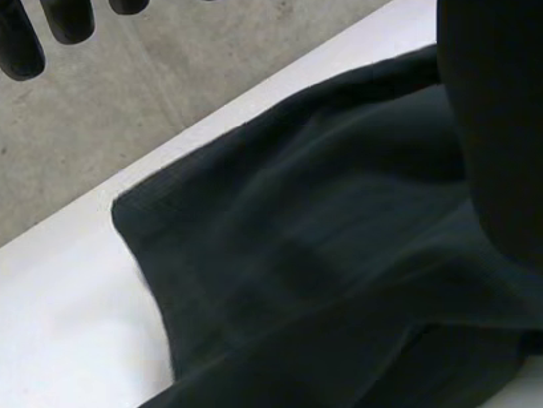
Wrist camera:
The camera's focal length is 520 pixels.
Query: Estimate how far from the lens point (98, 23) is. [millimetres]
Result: 626
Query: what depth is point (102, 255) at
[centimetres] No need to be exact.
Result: 47
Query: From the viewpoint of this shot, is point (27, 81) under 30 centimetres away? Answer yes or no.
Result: no
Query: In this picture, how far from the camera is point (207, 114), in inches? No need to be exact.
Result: 28
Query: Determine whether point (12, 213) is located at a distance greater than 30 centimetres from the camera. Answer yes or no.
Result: yes
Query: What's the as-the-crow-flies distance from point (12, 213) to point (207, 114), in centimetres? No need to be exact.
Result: 28
